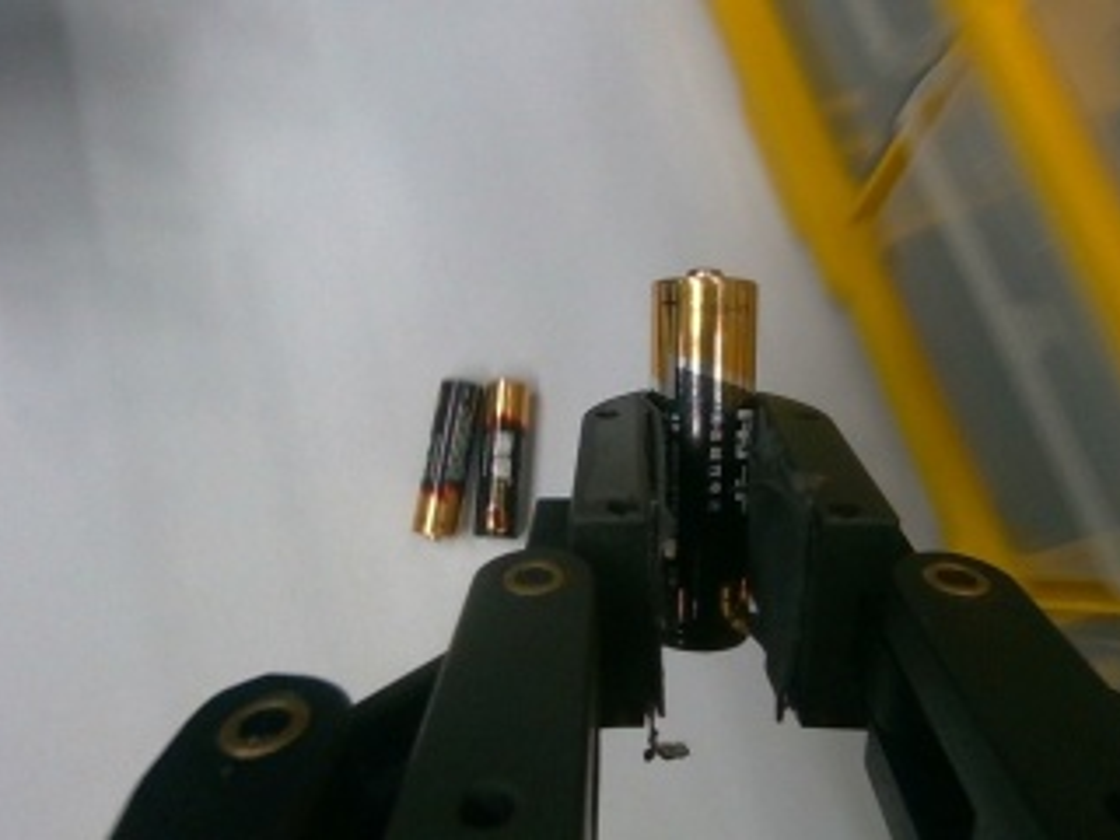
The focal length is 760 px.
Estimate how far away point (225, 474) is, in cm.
24.7
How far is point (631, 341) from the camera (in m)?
0.256
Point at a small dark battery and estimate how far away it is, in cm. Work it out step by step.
Position in the image: (449, 460)
Edges: (433, 538), (464, 383)
Span in pixels = √((464 − 433)² + (538 − 383)²) = 158 px
Actual span ≈ 4.9 cm
Distance = focal length × actual span ÷ span in pixels = 760 × 4.9 ÷ 158 = 23.6 cm
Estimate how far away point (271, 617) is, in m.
0.237
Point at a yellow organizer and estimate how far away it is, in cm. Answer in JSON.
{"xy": [1065, 166], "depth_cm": 13.7}
